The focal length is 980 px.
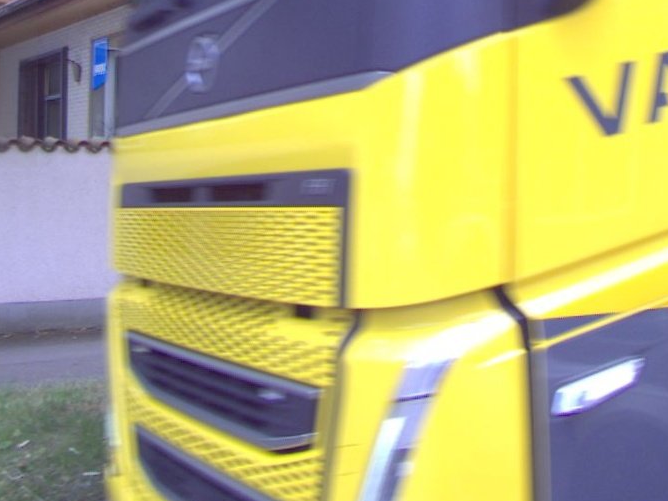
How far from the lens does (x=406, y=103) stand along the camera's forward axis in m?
2.92

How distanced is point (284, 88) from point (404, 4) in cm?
81

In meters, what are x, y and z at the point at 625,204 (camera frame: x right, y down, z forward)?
(0.71, -0.11, 2.37)

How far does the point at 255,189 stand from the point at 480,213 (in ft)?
4.77

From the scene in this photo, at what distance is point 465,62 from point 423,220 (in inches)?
18.3

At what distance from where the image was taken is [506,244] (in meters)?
2.49

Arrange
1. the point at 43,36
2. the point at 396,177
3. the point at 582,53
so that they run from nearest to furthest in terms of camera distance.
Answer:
1. the point at 582,53
2. the point at 396,177
3. the point at 43,36

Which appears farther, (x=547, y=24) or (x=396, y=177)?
(x=396, y=177)

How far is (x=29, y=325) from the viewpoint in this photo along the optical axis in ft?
30.7

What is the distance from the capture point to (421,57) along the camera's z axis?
9.13ft

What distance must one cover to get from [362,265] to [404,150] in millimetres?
370

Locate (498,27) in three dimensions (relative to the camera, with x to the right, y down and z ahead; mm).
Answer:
(431, -556, 2518)

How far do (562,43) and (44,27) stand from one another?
51.6ft

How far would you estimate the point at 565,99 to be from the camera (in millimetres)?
2395

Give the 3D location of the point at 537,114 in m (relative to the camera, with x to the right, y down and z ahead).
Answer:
(0.51, -0.33, 2.44)

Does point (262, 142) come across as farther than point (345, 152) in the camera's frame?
Yes

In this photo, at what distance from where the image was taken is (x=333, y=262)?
3.19 metres

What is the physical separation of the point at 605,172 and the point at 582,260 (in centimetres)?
21

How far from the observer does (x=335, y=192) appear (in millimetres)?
3347

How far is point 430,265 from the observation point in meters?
2.73

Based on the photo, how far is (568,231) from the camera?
7.86 feet

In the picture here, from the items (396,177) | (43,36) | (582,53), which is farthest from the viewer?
(43,36)

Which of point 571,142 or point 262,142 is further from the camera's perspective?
point 262,142
